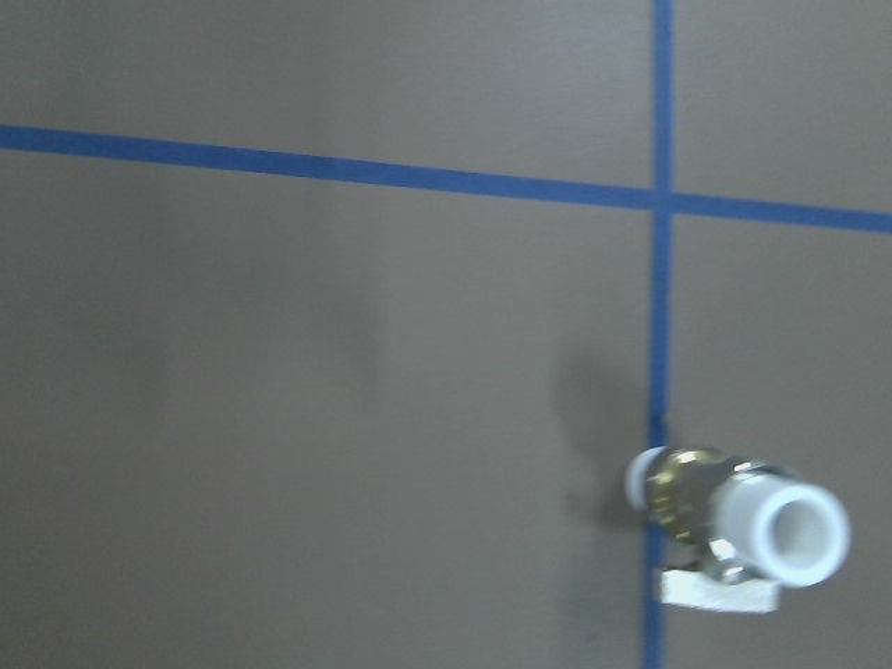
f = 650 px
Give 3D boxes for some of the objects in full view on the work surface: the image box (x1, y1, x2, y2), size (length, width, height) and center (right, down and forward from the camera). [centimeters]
- white and metal cylinder: [626, 447, 850, 588], [4.1, 3.7, 9.5], [10.4, 6.7, 25.4] cm

